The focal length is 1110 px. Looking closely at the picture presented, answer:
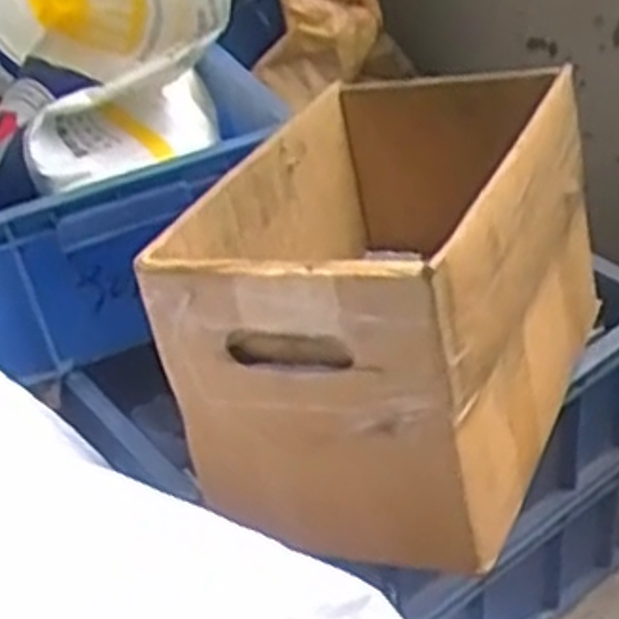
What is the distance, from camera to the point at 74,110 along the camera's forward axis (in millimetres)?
865

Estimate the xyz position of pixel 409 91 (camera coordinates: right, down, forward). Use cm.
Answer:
(7.6, -16.5, 83.9)

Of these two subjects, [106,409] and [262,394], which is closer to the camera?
[262,394]

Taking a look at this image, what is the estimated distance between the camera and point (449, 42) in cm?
138.5

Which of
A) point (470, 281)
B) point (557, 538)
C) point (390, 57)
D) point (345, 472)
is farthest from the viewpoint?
point (390, 57)

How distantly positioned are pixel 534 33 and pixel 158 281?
2.629 feet

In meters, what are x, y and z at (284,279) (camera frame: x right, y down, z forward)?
(-0.013, -0.016, 0.598)

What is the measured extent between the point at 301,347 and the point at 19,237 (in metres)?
0.278

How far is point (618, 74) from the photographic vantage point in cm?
122.4

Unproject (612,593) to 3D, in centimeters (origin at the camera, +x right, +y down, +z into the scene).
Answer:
(26.8, 25.2, 99.3)

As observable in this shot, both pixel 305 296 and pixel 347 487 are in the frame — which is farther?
pixel 347 487

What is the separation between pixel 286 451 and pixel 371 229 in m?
0.296

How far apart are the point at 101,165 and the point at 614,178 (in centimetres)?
64.5

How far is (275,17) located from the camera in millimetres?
1157

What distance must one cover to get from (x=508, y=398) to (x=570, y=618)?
40.1cm

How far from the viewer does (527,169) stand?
677mm

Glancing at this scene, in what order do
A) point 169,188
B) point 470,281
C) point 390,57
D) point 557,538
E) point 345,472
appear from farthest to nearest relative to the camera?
1. point 390,57
2. point 557,538
3. point 169,188
4. point 345,472
5. point 470,281

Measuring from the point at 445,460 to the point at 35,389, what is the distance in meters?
0.365

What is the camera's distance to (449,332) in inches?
22.64

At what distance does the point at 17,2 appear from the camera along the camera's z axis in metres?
0.946

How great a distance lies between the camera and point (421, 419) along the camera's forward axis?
598 millimetres

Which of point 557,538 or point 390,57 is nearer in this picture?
point 557,538

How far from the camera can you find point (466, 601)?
86.5 cm
